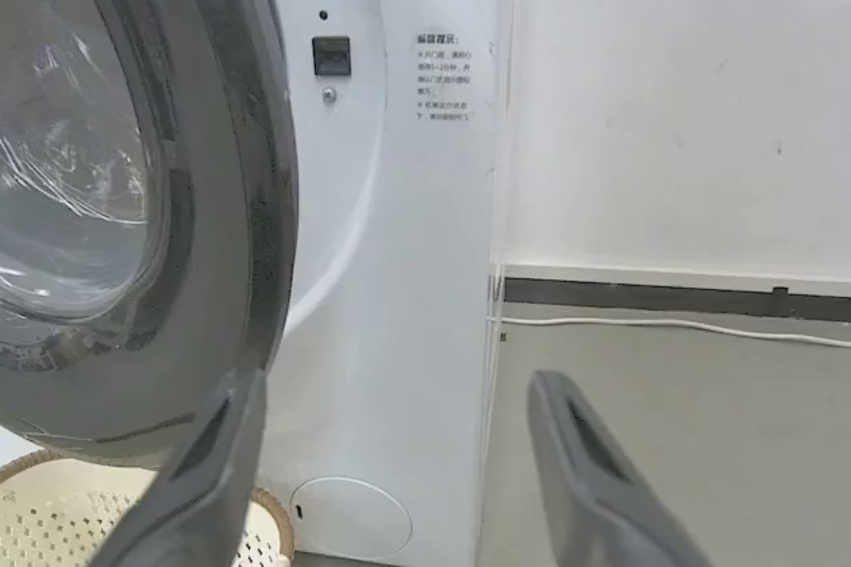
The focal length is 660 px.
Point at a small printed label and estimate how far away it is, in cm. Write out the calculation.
Location: (441, 56)
Edge pixels: (443, 33), (443, 120)
Size in pixels = 120 - 33 = 87 px
True size ~ 4.6 cm
Depth = focal length * true size / size in pixels = 660 * 4.6 / 87 = 34.9 cm
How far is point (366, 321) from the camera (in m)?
0.47
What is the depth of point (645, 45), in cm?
82.3
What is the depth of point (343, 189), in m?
0.44
